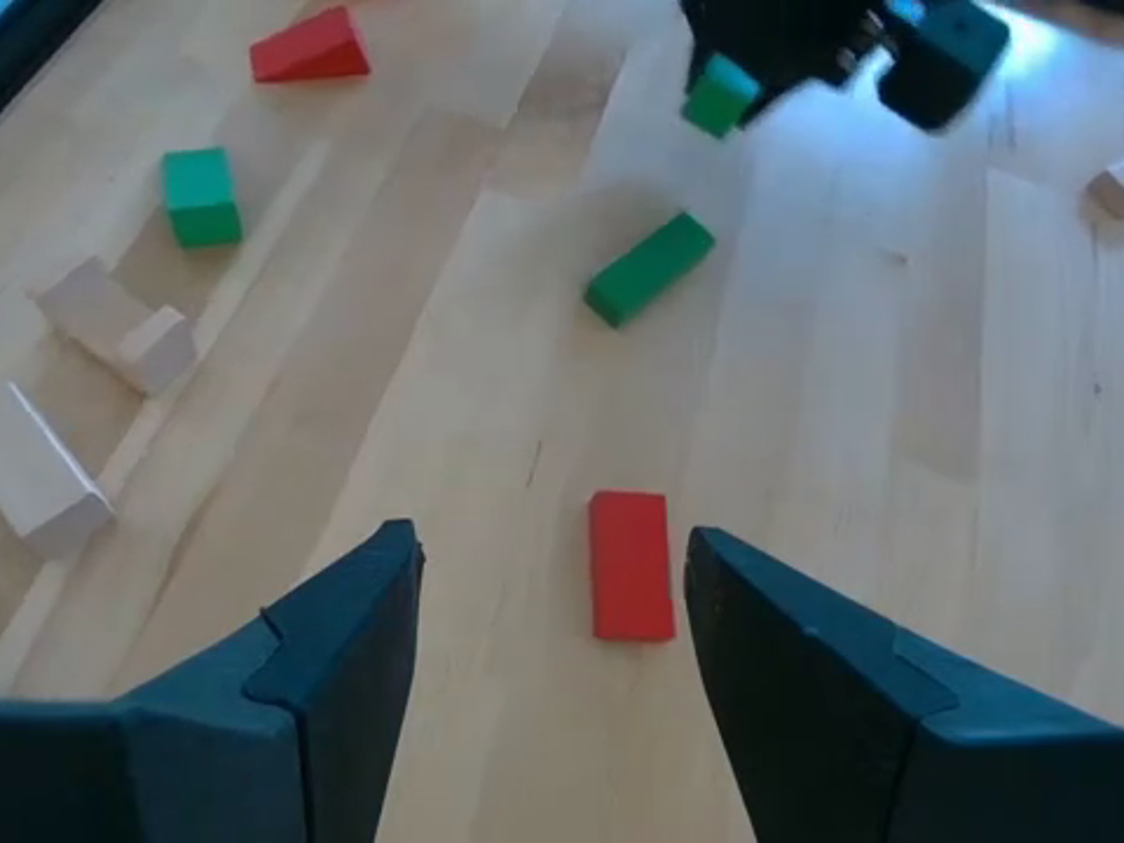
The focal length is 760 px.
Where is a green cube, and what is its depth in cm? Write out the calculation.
Position in the image: (195, 172)
Edge pixels: (164, 203), (232, 194)
Size in pixels = √((232 − 164)² + (203 − 194)²) = 69 px
Real size ≈ 3.1 cm
Distance from the camera = focal length × real size / size in pixels = 760 × 3.1 / 69 = 34.1 cm
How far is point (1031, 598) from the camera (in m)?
0.348
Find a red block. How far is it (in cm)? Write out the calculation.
Position in the image: (628, 513)
Edge pixels: (628, 492), (634, 639)
Size in pixels = √((634 − 628)² + (639 − 492)²) = 147 px
Real size ≈ 6.2 cm
Distance from the camera = focal length × real size / size in pixels = 760 × 6.2 / 147 = 32.1 cm
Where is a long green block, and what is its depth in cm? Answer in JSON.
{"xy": [670, 254], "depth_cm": 39.2}
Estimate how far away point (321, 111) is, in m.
0.420
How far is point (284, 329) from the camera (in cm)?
35.6
